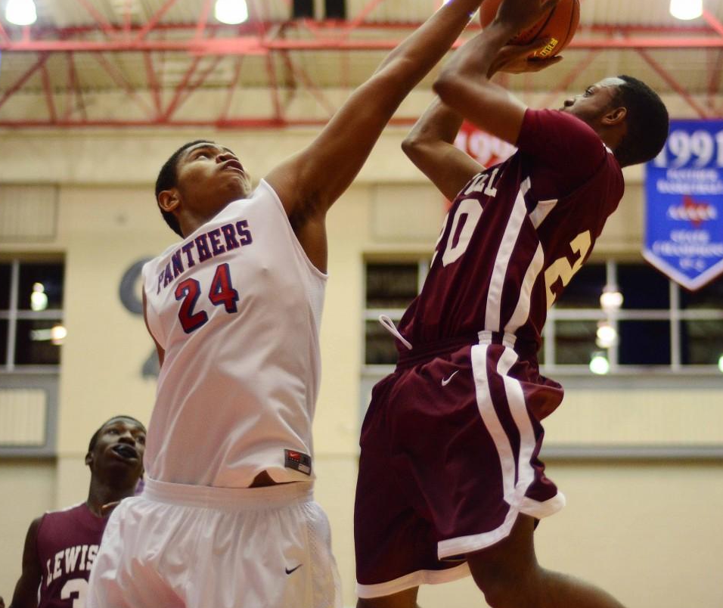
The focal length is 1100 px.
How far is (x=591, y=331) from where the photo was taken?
52.1ft

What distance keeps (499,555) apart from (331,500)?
498 inches

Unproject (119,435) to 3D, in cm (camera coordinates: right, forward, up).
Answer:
(-130, 589, -70)

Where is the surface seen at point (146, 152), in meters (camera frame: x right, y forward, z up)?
(-3.23, 16.50, 2.27)

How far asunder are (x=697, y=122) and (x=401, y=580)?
1210 cm

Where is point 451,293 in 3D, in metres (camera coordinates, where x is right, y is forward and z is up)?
(0.28, 3.36, 0.03)

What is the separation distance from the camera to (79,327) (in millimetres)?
16076

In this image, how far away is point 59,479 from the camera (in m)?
15.8

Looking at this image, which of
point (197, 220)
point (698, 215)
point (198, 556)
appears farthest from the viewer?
point (698, 215)

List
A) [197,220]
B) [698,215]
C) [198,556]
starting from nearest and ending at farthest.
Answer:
[198,556]
[197,220]
[698,215]

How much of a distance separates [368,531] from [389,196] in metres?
13.0

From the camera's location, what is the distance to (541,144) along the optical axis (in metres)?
3.31

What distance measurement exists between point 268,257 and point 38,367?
14.2 m

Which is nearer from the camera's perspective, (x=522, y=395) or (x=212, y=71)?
(x=522, y=395)

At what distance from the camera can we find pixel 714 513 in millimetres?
15195

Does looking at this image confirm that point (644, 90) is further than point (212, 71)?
No

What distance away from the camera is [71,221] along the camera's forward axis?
16413mm

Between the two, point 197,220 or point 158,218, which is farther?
point 158,218

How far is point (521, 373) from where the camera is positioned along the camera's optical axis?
327cm

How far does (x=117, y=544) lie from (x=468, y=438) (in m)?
1.01

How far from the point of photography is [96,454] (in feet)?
19.4

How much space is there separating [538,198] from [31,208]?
14195 mm

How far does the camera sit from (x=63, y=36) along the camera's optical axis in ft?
53.3
